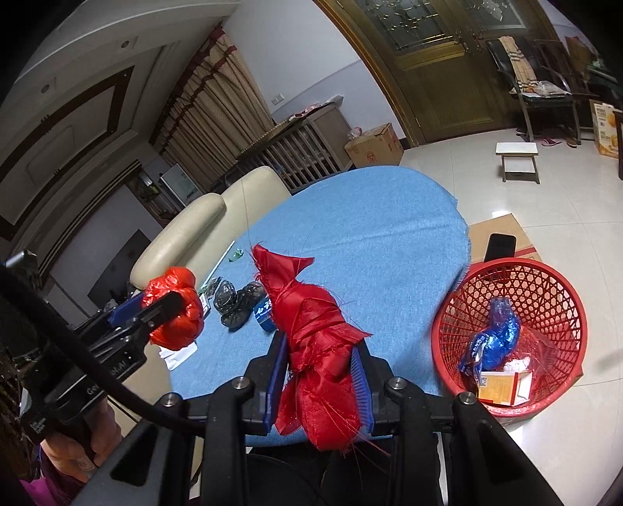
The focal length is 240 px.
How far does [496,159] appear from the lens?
1.270m

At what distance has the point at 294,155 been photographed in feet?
7.176

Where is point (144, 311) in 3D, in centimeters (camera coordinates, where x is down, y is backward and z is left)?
(2.7, -13.7, 12.1)

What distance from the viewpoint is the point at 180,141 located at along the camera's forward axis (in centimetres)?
321.4

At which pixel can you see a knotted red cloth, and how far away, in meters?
(312, 339), 0.111 meters

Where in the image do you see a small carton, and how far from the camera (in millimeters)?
[500, 387], 220 millimeters

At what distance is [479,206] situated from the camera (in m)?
1.115

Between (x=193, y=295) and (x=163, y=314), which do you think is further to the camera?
(x=193, y=295)

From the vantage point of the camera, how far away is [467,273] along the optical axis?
1.012ft

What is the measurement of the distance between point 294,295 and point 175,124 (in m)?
4.428

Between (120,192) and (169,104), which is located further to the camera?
(120,192)

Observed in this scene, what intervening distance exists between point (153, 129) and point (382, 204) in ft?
15.897

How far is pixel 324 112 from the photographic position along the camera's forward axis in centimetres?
195.2

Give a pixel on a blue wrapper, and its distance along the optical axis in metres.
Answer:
[494,339], 0.275 metres

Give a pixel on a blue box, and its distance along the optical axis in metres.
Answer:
(263, 311), 0.398 metres

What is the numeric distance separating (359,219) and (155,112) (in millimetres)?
4369

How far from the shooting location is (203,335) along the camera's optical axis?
21.82 inches

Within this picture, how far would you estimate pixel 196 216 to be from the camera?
862 mm

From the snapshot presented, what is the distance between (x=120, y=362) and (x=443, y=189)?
552 millimetres

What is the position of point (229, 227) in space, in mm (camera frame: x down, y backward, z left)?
(-200, -978, 374)

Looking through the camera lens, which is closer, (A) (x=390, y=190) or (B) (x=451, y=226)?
(B) (x=451, y=226)
